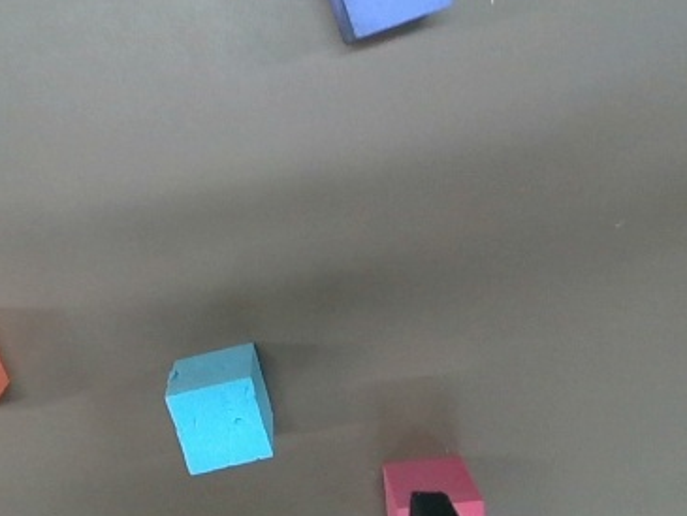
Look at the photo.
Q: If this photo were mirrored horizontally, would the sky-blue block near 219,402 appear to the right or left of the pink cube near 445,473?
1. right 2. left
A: 1
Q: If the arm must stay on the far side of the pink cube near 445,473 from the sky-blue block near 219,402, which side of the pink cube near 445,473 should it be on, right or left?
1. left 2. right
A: 2
